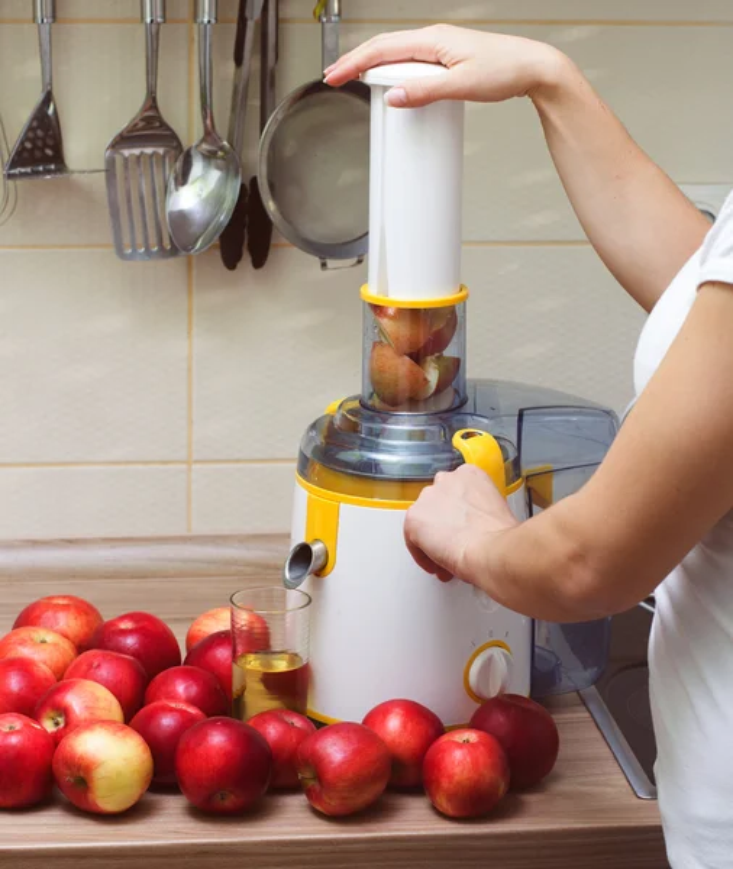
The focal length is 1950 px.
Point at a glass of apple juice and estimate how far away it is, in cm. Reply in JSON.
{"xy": [270, 651], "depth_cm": 162.4}
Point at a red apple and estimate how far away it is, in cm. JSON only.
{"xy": [103, 766], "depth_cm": 149.5}
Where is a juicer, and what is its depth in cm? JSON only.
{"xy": [416, 446], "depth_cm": 159.4}
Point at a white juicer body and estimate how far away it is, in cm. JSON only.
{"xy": [403, 627], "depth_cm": 158.2}
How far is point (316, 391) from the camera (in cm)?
207.0
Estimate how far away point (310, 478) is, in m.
1.626
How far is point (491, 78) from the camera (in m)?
1.550
